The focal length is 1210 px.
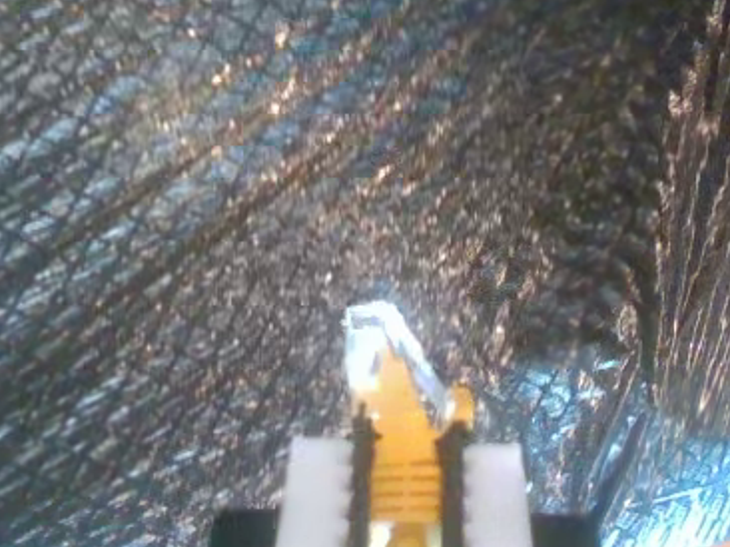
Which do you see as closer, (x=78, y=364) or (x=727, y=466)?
(x=78, y=364)

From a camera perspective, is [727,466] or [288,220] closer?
[288,220]

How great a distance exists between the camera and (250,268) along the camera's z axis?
347 mm

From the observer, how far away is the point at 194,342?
346mm

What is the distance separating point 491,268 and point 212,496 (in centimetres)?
10.2

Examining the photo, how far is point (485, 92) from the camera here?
0.355 meters

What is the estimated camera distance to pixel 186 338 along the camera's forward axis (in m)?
0.346

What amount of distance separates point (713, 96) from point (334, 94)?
0.116m

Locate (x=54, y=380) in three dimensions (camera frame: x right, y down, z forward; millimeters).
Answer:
(-85, 29, 341)

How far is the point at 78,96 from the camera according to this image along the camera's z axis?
0.337m

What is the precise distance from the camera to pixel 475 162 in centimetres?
35.5

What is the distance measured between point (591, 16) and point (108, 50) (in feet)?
0.464

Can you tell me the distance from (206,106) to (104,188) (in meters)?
0.036

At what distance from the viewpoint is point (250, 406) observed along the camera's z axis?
0.349 m

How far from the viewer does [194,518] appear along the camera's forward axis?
1.146 feet

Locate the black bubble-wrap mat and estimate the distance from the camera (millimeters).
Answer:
(166, 130), 342 millimeters

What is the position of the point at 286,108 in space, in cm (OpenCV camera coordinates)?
(-2.3, -4.7, 34.7)

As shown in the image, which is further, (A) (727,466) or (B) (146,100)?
(A) (727,466)

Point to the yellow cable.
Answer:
(403,480)
